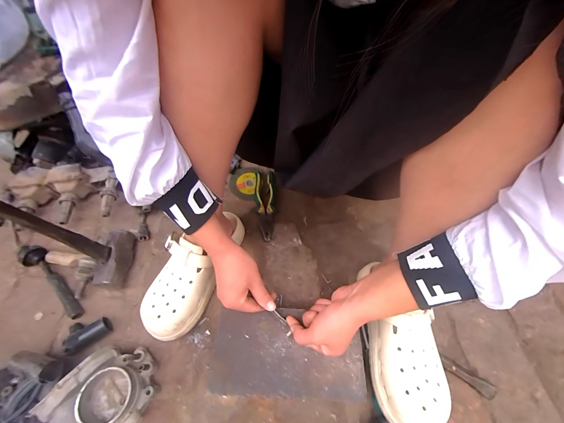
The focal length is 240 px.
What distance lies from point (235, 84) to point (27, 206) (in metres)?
0.553

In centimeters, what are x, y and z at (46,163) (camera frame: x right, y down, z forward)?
(-53.5, -11.0, 54.7)

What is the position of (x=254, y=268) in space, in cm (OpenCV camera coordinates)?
(-4.1, 8.5, 35.7)

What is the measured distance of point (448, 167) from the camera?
237 mm

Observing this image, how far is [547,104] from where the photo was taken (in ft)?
0.555

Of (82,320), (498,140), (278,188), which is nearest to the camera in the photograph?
(498,140)

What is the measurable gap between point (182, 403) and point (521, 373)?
56.9cm

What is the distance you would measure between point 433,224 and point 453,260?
0.052 metres

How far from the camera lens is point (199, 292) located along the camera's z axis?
1.354 feet

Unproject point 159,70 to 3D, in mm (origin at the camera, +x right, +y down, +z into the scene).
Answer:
(-117, -135, 230)

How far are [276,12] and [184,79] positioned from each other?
0.109m

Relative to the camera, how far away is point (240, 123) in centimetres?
30.4

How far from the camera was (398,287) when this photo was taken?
0.276 m

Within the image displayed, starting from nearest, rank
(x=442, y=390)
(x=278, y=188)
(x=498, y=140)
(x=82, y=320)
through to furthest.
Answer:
(x=498, y=140)
(x=442, y=390)
(x=82, y=320)
(x=278, y=188)

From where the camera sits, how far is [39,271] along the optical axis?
18.06 inches

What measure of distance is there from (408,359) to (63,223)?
2.203ft

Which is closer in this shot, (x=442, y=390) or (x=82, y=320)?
(x=442, y=390)

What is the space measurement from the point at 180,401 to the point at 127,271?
9.66 inches

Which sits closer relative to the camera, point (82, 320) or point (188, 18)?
point (188, 18)

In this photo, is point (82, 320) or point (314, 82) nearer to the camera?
point (314, 82)

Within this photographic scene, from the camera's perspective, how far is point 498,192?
0.759ft

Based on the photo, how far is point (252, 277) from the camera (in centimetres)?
35.3

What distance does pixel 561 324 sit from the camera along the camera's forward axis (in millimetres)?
451
